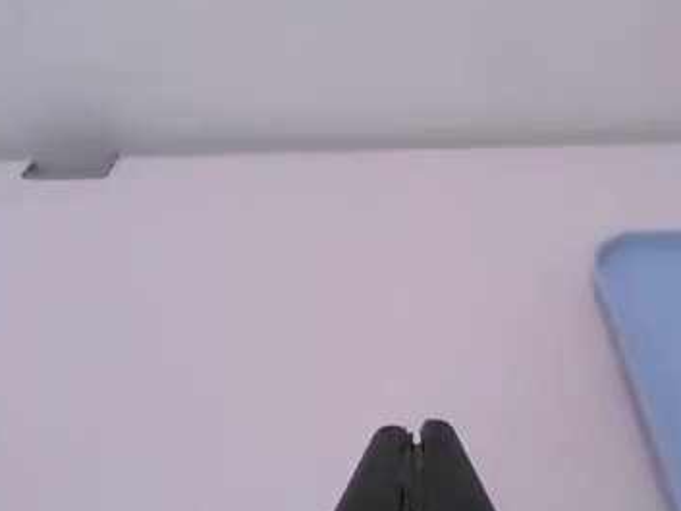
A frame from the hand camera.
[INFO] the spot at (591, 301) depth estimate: 0.42 m.
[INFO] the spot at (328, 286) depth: 0.45 m.
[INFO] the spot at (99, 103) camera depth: 0.60 m.
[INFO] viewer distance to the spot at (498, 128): 0.59 m.
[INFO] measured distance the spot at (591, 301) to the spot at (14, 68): 0.45 m.
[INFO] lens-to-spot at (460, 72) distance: 0.56 m.
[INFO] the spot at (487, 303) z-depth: 0.42 m.
